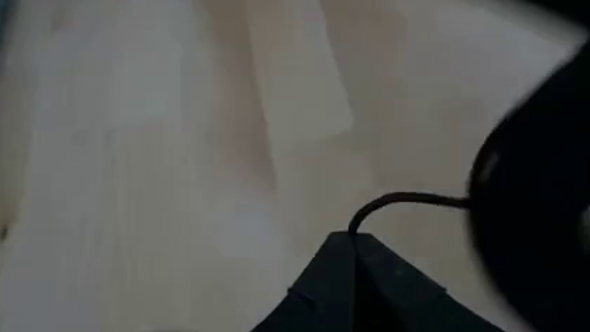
how far away is the spot at pixel x=267, y=26 from the camera in this shot
(Unit: cm) Leave out the unit.
27.7
how far away is the spot at pixel x=115, y=160 from the camera in this shot
(Unit: cm) Leave out the unit.
23.7
how far away is the spot at pixel x=333, y=266 from the camera in this shot
(Unit: cm) Leave out the unit.
8.5
how far away is the spot at pixel x=363, y=229 from the camera in this shot
(Unit: cm) Leave out the unit.
19.6
how far away is the spot at pixel x=27, y=137 from the camera in this shot
(Unit: cm) Leave out the unit.
25.4
how far away is the spot at pixel x=48, y=247 from the camera in this shot
(Unit: cm) Leave out the unit.
21.4
At what distance from the camera does the spot at pixel x=339, y=319 appear (cm)? Leave out the unit.
6.5
